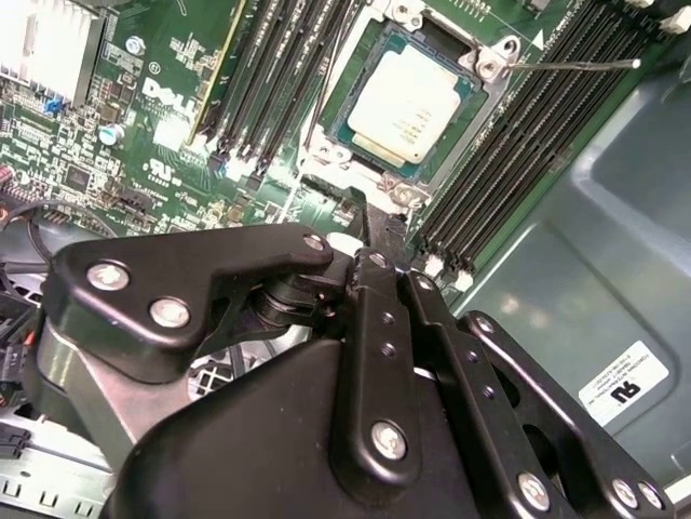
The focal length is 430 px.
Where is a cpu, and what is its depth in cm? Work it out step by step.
Location: (405, 102)
Edge pixels: (379, 147), (433, 61)
Span in the image = √((433 − 379)² + (147 − 61)²) = 102 px
True span ≈ 4.5 cm
Depth = focal length × true span / span in the image = 430 × 4.5 / 102 = 19.0 cm
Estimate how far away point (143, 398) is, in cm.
6.5
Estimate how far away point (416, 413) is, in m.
0.071
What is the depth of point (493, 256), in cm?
24.4
